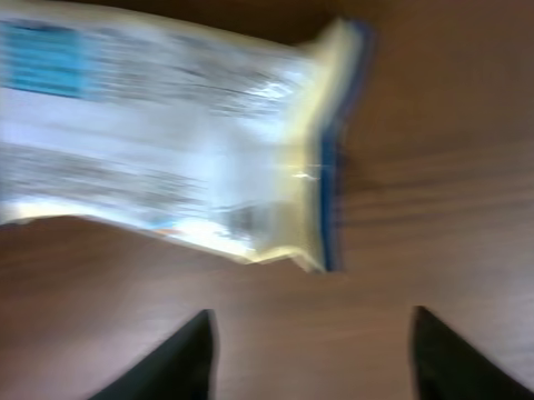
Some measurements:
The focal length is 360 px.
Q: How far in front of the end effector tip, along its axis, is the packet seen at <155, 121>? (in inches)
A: roughly 4.4 in
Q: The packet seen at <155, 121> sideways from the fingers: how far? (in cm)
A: left by 8.2 cm
